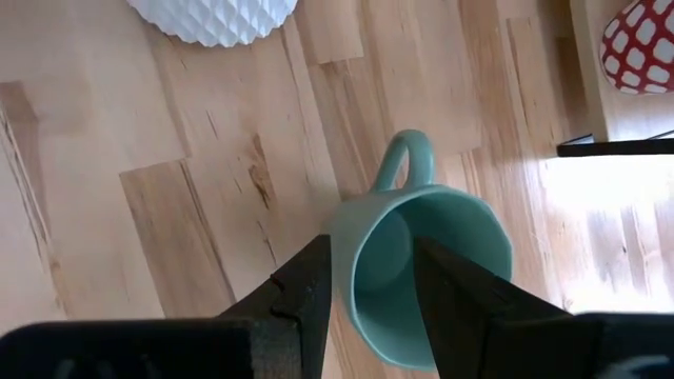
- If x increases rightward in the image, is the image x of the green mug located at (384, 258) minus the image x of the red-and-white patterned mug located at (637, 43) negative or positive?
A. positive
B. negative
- B
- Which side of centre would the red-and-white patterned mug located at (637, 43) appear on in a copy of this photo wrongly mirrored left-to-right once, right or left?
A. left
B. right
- A
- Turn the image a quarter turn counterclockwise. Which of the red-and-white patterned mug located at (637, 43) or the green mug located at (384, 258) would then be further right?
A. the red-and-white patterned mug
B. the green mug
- B
